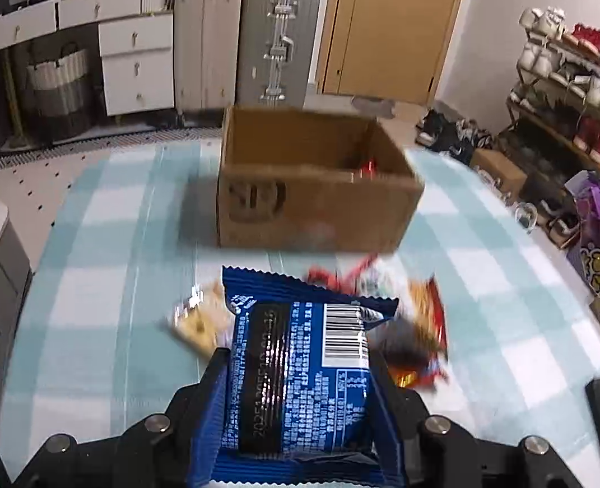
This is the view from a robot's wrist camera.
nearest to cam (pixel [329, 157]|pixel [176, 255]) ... pixel [176, 255]
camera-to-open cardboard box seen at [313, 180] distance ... 372 mm
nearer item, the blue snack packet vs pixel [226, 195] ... the blue snack packet
